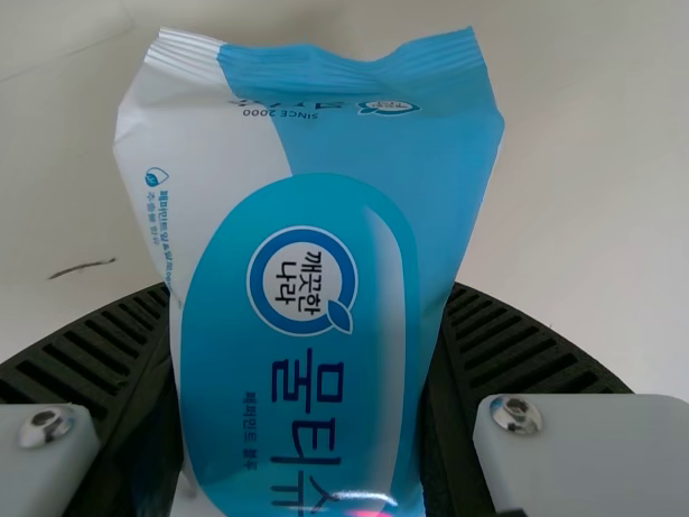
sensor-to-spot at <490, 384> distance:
8.1 cm.
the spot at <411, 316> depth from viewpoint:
8.6 cm.
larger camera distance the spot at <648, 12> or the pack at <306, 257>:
The spot at <648, 12>.
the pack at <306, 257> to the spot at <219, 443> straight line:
4.1 cm.
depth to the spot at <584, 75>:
16.7 cm.
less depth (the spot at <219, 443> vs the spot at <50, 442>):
The spot at <50, 442>.
